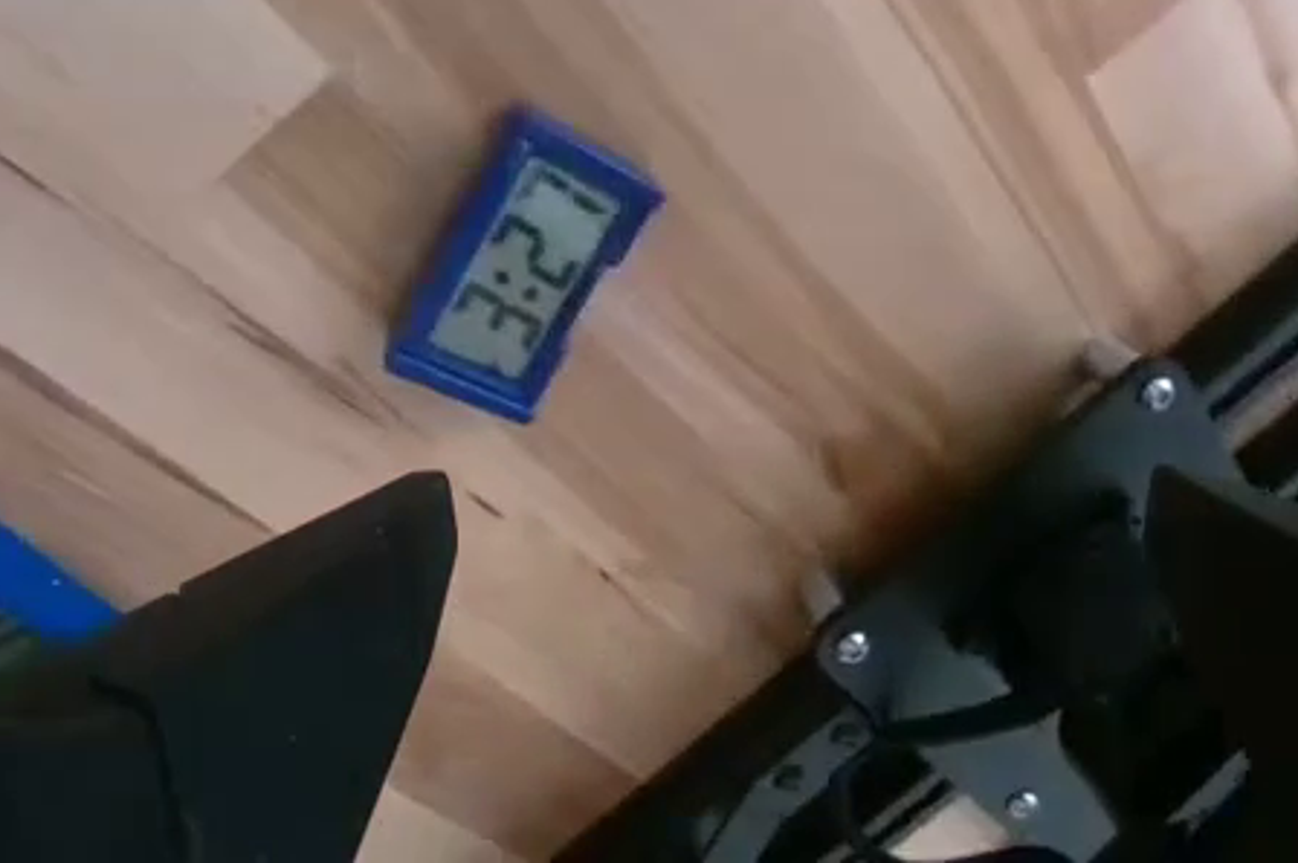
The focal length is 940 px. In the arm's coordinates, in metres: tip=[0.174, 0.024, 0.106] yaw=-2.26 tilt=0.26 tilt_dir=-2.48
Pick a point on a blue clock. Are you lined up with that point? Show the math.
Blue clock: at (560, 201)
Going straight down, the gripper lands at: (646, 211)
Error right in the image: about -0.019 m
Error up in the image: about 0.005 m
Image right, in the arm's axes = (cos(yaw), sin(yaw)) = (cos(-2.26), sin(-2.26)) = (-0.636, -0.772)
Image up, in the arm's axes = (-sin(yaw), cos(yaw)) = (0.772, -0.636)
Move = error right * image right + error up * image up = -0.019 * (-0.636, -0.772) + 0.005 * (0.772, -0.636) = (0.016, 0.011) m
New position = tip + move = (0.174, 0.024) + (0.016, 0.011) = (0.190, 0.035) m
Length of the move = sqrt(0.016^2 + 0.011^2) = 0.019 m
Lined up (within 0.02 m)? 0.019 < 0.02, so yes
